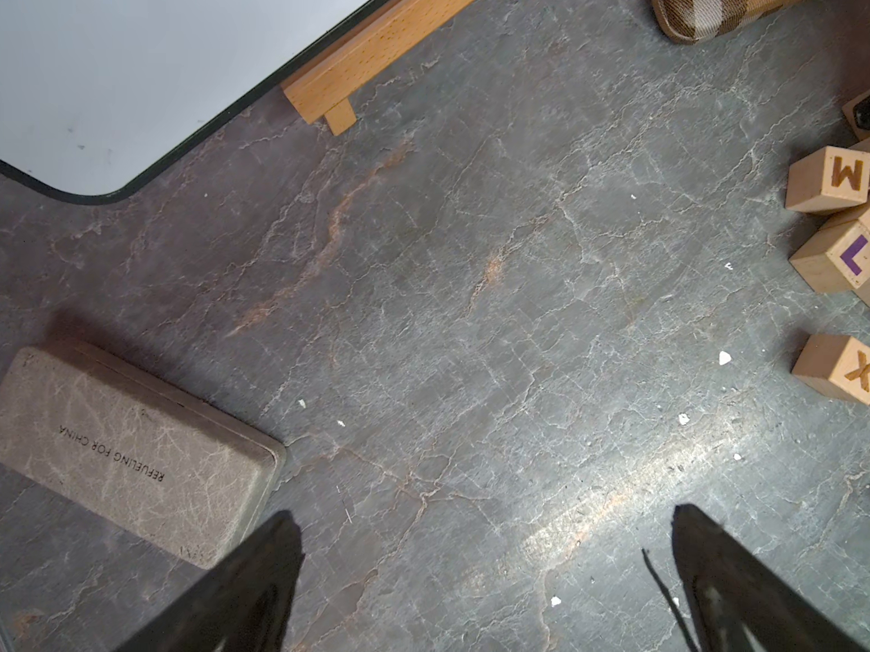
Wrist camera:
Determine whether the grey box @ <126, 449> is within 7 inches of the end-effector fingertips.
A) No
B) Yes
A)
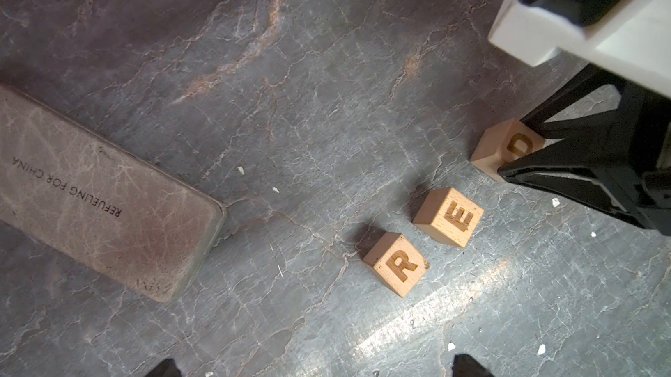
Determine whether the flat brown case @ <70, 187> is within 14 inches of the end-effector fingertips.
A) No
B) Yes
B)
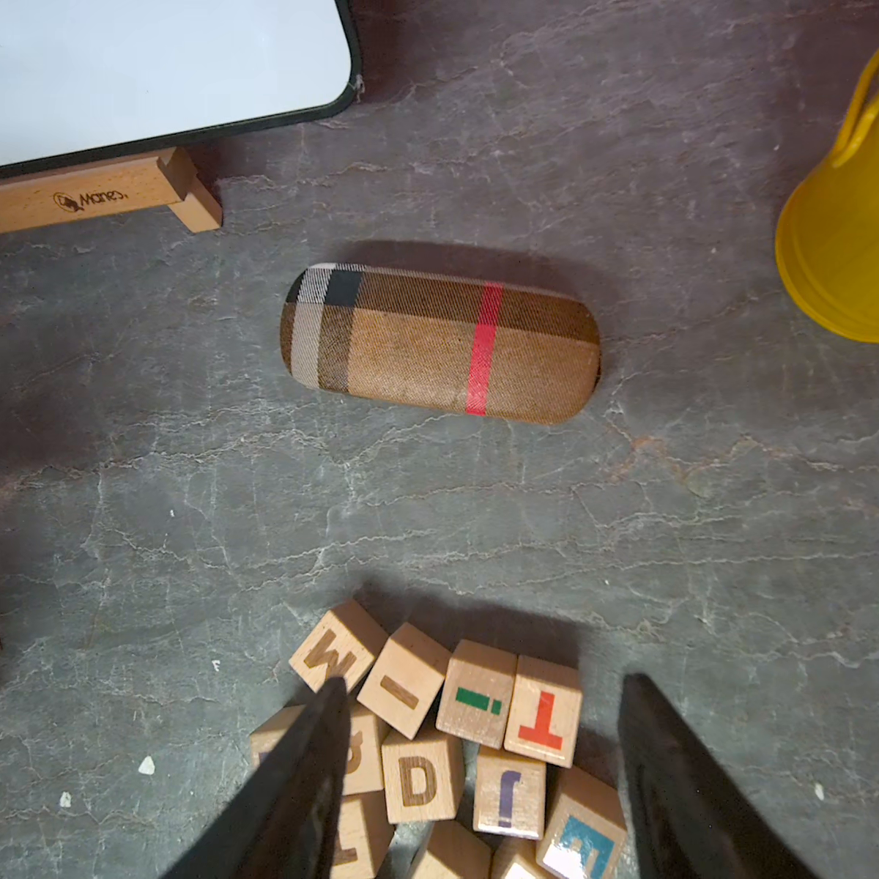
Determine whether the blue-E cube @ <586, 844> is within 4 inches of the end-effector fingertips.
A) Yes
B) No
B)
